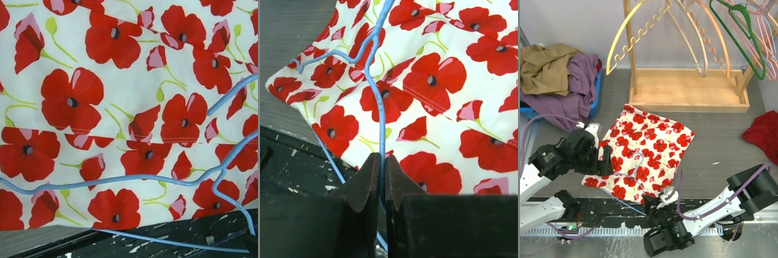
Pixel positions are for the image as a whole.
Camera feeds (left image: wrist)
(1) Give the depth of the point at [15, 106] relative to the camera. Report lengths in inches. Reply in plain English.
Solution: 10 inches.
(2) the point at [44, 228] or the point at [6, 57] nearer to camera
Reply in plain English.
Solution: It looks like the point at [6, 57] is nearer.
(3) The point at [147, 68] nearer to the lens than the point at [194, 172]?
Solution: Yes
